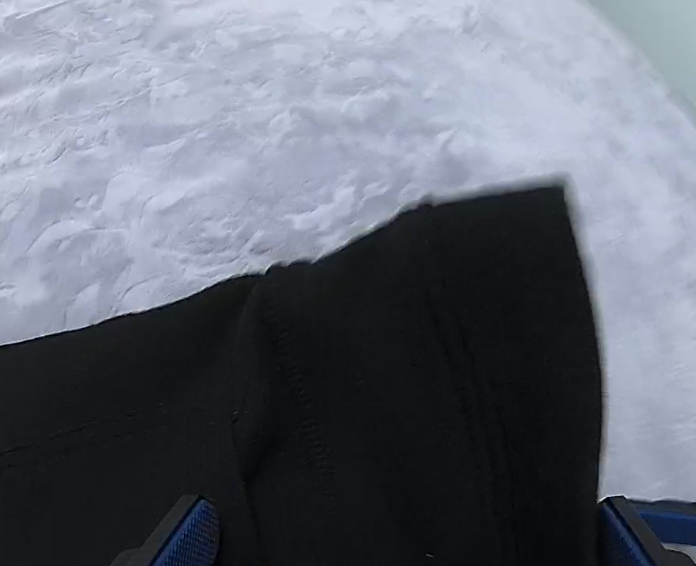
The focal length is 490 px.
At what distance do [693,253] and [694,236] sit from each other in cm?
3.0

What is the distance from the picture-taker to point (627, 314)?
0.272 m

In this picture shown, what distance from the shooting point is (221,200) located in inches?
10.58

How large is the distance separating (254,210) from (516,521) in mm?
209

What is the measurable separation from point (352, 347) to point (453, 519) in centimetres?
6.0

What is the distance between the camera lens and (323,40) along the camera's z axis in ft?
1.269

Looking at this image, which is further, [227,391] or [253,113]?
[253,113]

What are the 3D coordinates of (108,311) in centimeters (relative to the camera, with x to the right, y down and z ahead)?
(-11.8, 1.0, 21.9)

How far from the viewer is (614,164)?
1.191 feet

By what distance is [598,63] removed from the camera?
49.6 cm

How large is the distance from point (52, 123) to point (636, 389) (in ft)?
1.394

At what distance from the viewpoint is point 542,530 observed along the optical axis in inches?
4.37

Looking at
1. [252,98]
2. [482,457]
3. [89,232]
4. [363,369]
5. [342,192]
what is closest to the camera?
[482,457]

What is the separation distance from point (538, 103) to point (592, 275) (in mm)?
189

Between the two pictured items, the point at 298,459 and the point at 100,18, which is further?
the point at 100,18

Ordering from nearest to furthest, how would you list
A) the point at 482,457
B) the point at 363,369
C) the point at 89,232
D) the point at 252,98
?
the point at 482,457, the point at 363,369, the point at 89,232, the point at 252,98

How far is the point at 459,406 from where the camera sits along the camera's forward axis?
0.133 m

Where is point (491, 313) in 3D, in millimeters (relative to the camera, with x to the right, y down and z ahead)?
(43, 9, 142)

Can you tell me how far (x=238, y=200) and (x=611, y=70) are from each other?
1.614ft

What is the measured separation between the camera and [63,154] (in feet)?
0.915

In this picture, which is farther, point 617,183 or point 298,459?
point 617,183

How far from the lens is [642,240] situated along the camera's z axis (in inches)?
12.37

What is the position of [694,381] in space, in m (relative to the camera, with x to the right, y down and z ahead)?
(0.222, 0.056, 0.252)
